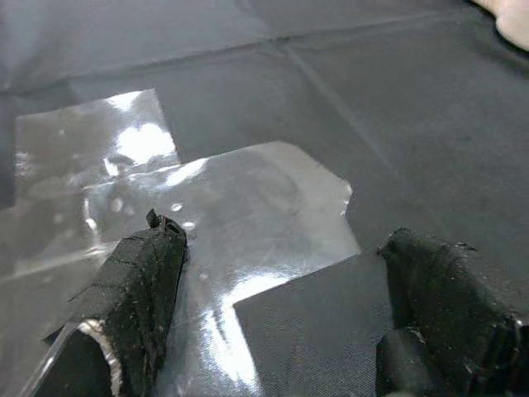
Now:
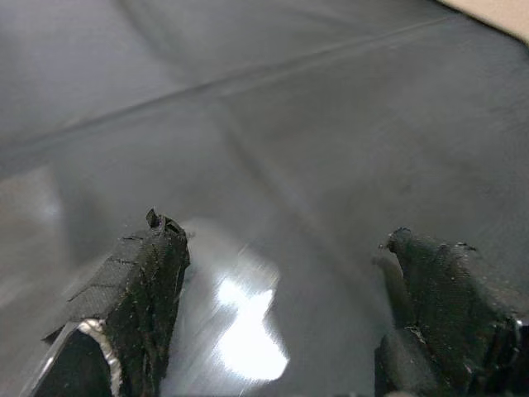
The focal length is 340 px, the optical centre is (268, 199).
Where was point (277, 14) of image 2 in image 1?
out of view
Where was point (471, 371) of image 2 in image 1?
on the gripper
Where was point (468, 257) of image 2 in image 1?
on the gripper
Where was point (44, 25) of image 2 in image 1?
out of view
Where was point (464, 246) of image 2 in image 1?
on the gripper
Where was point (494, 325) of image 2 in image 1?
on the gripper
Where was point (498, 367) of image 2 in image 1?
on the gripper
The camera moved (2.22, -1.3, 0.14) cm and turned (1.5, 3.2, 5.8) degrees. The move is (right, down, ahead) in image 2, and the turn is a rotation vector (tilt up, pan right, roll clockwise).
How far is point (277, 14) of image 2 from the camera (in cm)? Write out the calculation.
Match in image 1: out of view, so can't triangulate
Depth by eye ≈ 25.4 cm
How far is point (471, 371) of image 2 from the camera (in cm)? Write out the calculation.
Match in image 1: it moves with the camera, so can't triangulate
Depth by eye ≈ 6.6 cm
